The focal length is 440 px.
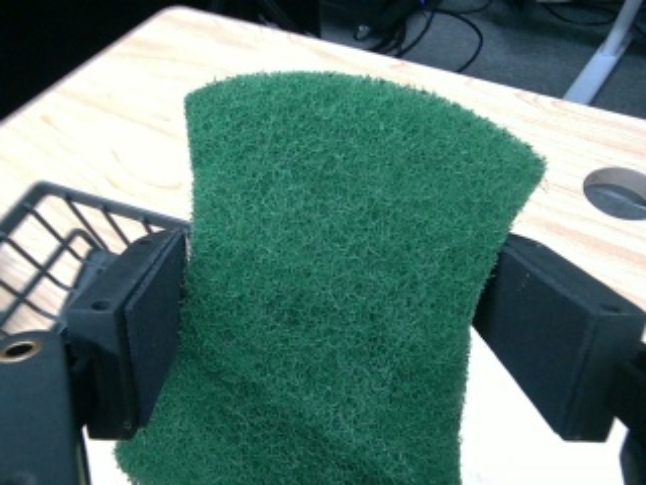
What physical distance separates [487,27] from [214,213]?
1.771 m

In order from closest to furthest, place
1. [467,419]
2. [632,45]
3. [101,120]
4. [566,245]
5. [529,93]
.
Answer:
[467,419]
[566,245]
[529,93]
[101,120]
[632,45]

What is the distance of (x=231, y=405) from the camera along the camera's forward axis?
8.5 cm

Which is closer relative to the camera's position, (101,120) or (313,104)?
(313,104)

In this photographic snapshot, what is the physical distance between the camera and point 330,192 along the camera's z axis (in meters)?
0.078

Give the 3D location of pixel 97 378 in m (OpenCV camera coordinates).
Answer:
(-0.034, 0.021, 0.065)

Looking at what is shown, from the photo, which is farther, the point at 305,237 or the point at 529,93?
the point at 529,93

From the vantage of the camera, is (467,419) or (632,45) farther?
(632,45)

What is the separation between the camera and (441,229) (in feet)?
0.254

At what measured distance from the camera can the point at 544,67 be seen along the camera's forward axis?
1.421 m

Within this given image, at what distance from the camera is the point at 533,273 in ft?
0.261

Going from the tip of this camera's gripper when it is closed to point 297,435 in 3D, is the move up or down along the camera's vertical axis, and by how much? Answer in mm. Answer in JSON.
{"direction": "down", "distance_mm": 30}

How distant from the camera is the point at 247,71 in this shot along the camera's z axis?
1.460 ft

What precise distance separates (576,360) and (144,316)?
0.225 ft

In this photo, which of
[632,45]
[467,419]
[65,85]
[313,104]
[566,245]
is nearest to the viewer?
[313,104]

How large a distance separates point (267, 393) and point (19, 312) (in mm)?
306

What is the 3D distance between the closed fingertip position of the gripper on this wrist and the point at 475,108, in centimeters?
32.6

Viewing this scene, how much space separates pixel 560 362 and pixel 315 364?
41 millimetres

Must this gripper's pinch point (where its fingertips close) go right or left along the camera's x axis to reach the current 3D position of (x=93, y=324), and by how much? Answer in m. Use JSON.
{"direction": "left", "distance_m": 0.036}

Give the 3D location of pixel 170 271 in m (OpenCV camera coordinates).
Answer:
(-0.030, 0.006, 0.084)

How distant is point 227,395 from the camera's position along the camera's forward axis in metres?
0.085

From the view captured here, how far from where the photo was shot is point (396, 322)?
0.079 metres

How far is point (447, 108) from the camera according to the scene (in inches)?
3.02

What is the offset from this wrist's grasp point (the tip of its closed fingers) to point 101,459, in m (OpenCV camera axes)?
(-0.127, 0.117, 0.128)

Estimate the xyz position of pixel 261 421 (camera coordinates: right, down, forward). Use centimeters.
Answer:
(-1.2, 3.5, 8.4)

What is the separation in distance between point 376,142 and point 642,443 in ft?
0.193

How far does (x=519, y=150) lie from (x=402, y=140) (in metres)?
0.020
